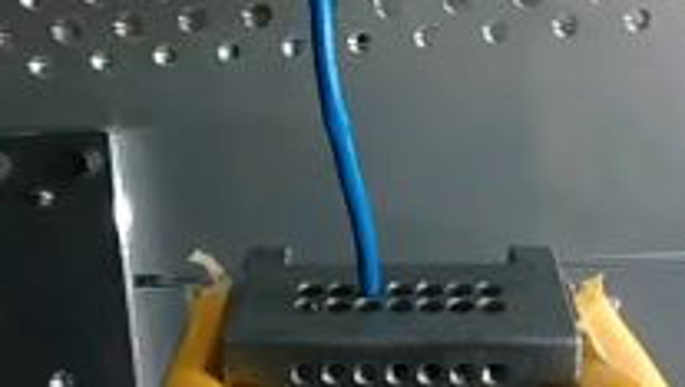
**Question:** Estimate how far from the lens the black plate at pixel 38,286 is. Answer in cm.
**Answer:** The black plate at pixel 38,286 sits about 32.0cm away.

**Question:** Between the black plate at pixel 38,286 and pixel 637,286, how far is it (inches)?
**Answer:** Around 7.3in, point to point.

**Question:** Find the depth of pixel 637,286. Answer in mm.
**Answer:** Close to 291mm.

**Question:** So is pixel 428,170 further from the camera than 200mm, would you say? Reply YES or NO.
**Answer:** YES

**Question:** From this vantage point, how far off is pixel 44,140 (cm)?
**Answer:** It's about 31.1cm away.

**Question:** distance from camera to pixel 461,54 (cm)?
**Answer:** It's 28.9cm away.

